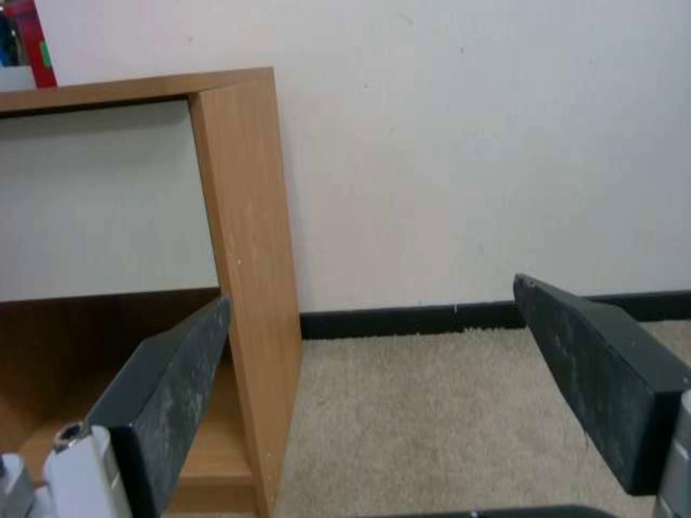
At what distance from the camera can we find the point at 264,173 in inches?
22.08

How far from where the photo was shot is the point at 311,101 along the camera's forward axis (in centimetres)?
69.2

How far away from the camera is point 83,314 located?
26.22 inches

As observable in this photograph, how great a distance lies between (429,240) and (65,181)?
2.121 feet

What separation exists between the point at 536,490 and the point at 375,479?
0.249 m

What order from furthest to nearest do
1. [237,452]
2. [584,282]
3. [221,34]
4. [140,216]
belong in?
1. [584,282]
2. [221,34]
3. [237,452]
4. [140,216]

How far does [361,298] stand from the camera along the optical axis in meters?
0.842

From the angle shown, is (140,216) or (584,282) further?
(584,282)

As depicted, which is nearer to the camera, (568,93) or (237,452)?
(237,452)

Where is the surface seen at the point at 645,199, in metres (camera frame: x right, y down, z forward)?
(0.663, -0.100, 0.766)

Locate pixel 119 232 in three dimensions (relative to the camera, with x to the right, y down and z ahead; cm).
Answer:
(-25.9, -2.4, 39.8)

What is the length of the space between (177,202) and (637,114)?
33.94 inches

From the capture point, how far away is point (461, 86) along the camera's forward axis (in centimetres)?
68.7

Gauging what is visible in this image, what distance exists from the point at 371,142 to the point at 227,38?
31.0cm

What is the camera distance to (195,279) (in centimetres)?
41.6

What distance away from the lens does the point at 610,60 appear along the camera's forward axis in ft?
2.209

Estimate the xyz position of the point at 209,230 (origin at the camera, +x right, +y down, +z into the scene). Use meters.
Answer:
(-0.154, -0.025, 0.394)

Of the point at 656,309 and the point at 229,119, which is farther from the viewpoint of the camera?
the point at 656,309

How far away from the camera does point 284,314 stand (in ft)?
2.135

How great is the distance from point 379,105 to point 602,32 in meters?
0.431

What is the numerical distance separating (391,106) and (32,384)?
0.719m

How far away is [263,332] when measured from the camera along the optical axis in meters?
0.516

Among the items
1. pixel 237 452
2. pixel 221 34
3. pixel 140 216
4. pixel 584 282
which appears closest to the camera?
pixel 140 216
